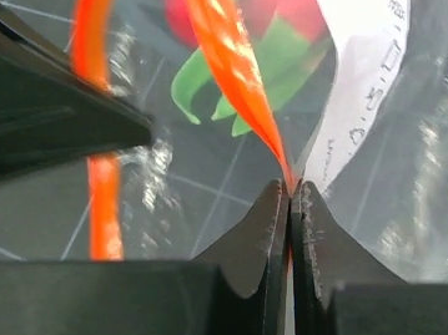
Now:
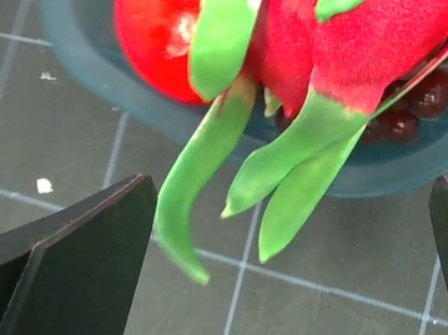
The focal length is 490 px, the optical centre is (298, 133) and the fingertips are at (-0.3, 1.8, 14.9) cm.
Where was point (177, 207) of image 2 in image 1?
[185, 89]
